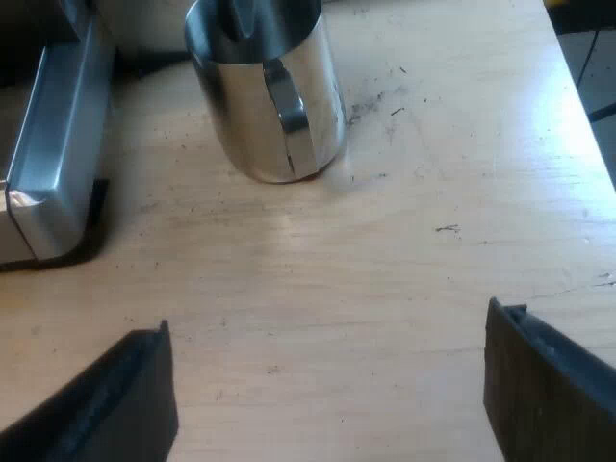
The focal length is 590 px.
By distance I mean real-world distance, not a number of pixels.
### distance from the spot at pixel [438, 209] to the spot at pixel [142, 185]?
About 184 mm.

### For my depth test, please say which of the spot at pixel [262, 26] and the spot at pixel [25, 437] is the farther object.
The spot at pixel [262, 26].

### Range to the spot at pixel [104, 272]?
About 341 mm.

